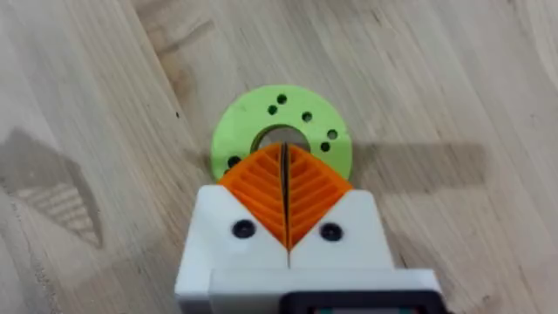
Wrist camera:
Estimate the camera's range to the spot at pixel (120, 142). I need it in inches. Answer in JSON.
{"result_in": 8.8}

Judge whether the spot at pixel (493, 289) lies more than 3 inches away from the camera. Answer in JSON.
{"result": true}

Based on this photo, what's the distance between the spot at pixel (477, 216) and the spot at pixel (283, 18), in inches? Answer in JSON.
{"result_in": 7.4}

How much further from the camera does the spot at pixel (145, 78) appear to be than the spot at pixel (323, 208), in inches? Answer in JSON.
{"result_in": 2.8}

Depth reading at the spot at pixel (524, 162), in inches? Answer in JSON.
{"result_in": 8.3}

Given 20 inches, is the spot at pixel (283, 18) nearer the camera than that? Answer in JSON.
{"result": true}

